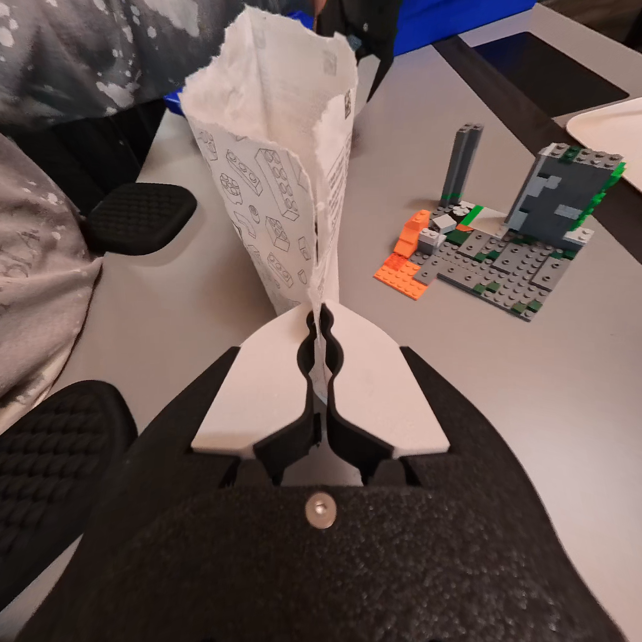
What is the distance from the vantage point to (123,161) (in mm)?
881

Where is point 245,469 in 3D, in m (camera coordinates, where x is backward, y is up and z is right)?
(-0.059, -0.033, -0.016)

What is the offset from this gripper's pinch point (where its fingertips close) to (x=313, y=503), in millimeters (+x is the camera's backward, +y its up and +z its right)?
(93, -43, -1)

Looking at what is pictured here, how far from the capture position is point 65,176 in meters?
0.881

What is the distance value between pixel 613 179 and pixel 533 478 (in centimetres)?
20.4

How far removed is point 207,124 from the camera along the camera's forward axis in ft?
0.414

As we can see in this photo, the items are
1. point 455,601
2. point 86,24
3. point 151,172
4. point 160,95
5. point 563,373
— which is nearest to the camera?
point 455,601

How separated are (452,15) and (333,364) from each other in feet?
2.274

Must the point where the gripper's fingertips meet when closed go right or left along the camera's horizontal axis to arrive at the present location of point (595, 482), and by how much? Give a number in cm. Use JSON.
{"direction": "right", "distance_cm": 16.3}

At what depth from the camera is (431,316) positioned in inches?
9.19

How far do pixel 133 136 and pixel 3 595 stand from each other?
3.601 feet

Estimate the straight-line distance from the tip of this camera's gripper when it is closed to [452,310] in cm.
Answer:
14.3

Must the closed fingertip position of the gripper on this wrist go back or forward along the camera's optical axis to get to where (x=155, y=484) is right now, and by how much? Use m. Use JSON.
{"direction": "back", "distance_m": 0.087}

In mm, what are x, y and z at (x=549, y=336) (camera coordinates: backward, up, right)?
(-205, -12, 174)

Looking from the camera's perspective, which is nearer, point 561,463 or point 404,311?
point 561,463

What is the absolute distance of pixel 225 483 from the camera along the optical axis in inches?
2.29

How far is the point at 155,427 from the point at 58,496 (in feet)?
0.759

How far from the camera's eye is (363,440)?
0.219ft

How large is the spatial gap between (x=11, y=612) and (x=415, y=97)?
2.281 ft

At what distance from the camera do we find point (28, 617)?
0.185 meters

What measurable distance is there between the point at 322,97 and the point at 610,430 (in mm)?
256

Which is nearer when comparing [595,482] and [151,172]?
[595,482]

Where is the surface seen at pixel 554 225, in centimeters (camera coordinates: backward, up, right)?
(-22.5, 8.0, 19.5)

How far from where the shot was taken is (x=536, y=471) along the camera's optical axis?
6.61 inches

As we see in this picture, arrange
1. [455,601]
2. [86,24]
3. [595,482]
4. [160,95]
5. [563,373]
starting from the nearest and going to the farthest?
[455,601] → [595,482] → [563,373] → [86,24] → [160,95]

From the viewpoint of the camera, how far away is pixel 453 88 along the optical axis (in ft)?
1.338

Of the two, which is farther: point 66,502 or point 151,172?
point 151,172
